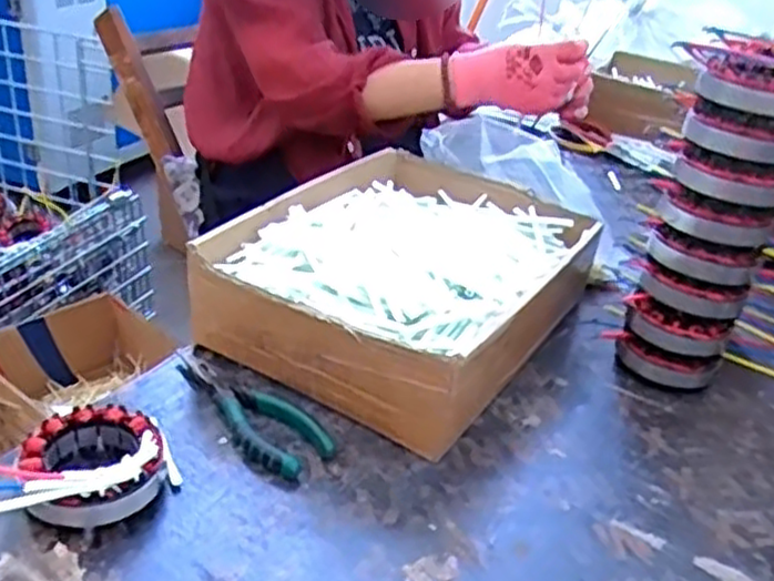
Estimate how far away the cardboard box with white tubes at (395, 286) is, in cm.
71.0
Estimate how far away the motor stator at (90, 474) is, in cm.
50.1
